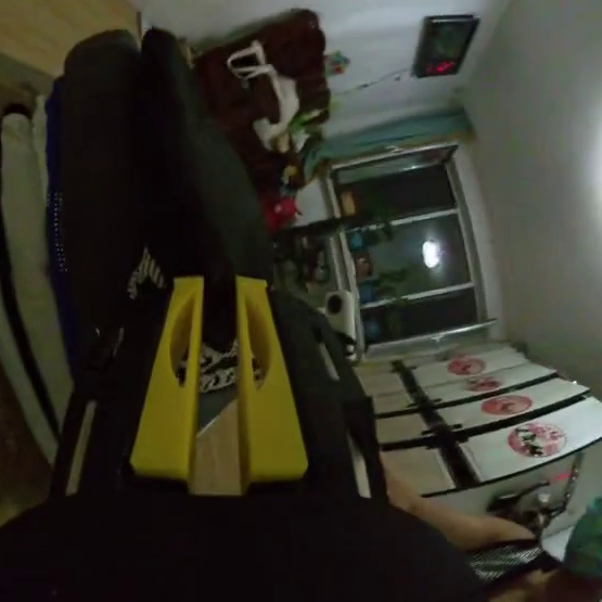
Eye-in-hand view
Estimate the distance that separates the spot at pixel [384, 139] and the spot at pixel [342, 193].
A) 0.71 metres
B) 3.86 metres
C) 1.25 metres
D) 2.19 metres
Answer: C
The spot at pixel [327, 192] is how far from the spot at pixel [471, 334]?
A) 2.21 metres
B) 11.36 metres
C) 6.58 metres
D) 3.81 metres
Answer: D
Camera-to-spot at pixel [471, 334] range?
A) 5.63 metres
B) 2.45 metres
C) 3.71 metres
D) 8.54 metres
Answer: A
